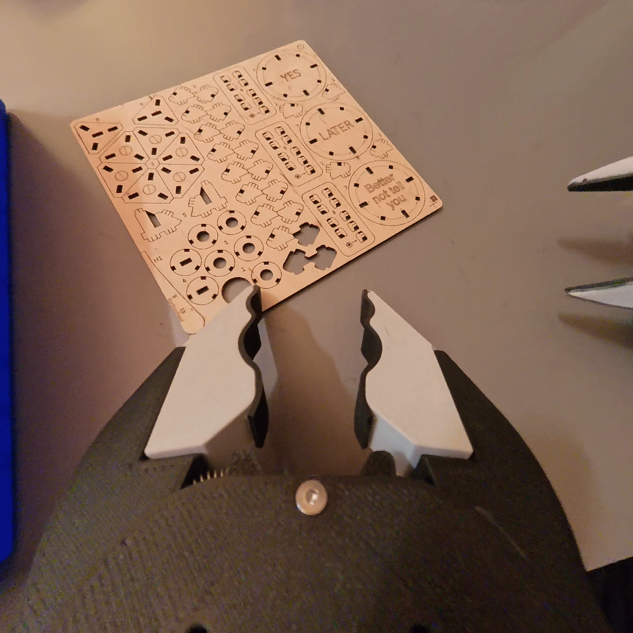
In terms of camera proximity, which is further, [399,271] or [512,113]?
[512,113]

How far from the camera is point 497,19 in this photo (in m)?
0.25

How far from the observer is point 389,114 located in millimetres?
205

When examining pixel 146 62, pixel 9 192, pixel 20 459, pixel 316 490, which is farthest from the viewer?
pixel 146 62

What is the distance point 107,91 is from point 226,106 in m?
0.08

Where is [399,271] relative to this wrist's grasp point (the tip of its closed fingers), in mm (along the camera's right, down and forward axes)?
(53, -15, 18)

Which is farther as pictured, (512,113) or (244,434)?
(512,113)

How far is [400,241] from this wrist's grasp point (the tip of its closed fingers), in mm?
70

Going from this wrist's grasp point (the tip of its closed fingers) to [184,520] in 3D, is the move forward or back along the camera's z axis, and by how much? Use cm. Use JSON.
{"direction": "back", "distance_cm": 10.6}

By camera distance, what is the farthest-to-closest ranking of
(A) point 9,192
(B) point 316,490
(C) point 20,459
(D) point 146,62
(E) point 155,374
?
(D) point 146,62 > (A) point 9,192 > (C) point 20,459 > (E) point 155,374 > (B) point 316,490

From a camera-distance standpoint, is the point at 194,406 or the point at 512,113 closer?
the point at 194,406

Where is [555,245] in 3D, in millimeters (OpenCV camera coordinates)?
(166, -50, 185)

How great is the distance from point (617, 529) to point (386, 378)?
0.575ft

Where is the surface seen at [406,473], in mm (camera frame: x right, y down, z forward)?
(23, 40, 68)

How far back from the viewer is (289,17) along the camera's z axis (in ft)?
0.74

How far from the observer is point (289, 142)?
0.622 feet

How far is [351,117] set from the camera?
200 millimetres

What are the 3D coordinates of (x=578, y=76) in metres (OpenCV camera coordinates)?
(0.230, -0.210, 0.233)

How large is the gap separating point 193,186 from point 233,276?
0.228 feet

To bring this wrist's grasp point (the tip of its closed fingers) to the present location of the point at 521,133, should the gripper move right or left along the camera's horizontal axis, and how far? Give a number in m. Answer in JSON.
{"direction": "right", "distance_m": 0.162}

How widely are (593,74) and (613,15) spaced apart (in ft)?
0.32

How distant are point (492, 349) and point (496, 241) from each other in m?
0.08

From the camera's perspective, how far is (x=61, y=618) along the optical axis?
0.04 meters

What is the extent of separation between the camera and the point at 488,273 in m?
0.17

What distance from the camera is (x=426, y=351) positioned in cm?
9.1

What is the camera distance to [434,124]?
0.21 meters

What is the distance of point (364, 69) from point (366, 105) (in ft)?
0.13
